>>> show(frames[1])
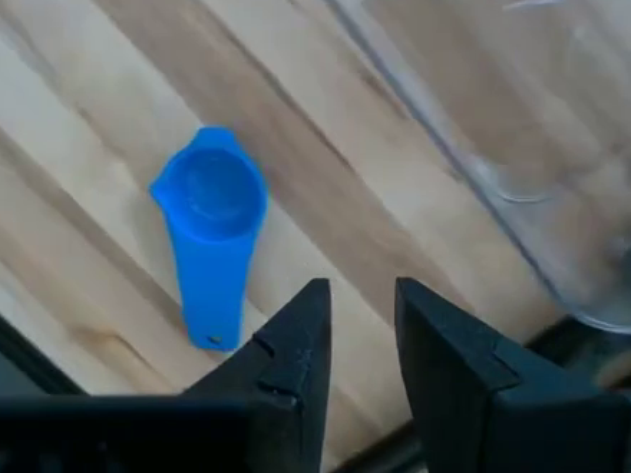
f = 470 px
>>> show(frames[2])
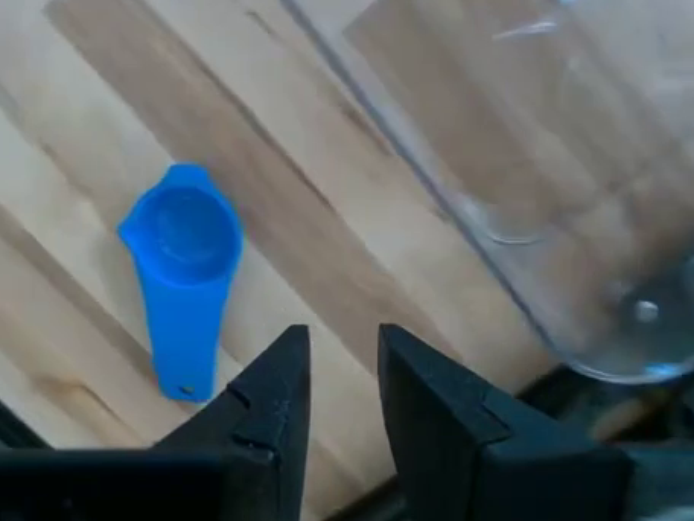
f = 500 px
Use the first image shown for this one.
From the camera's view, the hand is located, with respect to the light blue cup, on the right.
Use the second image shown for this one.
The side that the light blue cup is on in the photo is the left.
